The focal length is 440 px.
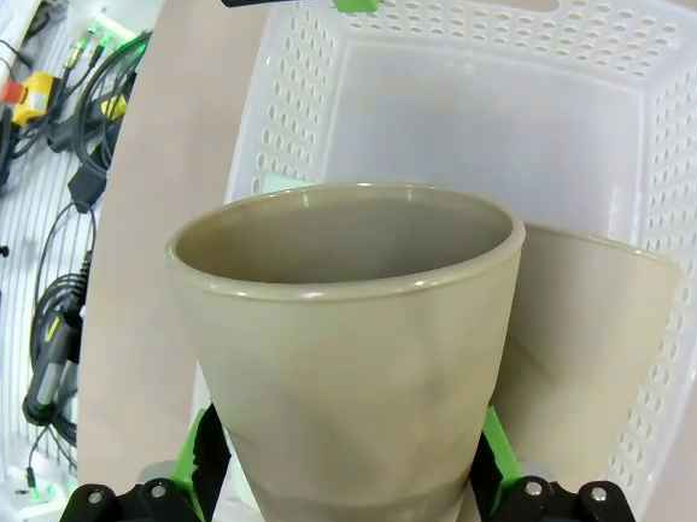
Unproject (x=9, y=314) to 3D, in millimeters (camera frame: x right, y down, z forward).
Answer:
(-563, 80, 569)

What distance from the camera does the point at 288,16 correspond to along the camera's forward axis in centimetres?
19.2

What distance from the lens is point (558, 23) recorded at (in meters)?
0.182

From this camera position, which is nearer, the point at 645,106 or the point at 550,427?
the point at 550,427

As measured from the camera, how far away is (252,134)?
0.186 metres

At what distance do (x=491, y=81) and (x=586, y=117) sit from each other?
0.064 m

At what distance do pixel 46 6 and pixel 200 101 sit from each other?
762 mm

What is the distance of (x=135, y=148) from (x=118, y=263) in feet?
0.321

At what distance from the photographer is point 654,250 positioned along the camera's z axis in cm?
19.5

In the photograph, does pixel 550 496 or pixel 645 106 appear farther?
pixel 645 106

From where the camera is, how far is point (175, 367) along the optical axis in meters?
0.292

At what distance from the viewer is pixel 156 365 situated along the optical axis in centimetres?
29.7

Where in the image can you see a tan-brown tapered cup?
[350,364]

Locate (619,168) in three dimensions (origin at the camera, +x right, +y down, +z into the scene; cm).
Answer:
(16.4, -5.8, 22.7)

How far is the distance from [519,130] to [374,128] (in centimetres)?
9.1

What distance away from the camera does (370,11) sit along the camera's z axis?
0.202 m

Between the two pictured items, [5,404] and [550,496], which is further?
[5,404]

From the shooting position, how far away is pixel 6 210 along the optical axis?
0.604 m
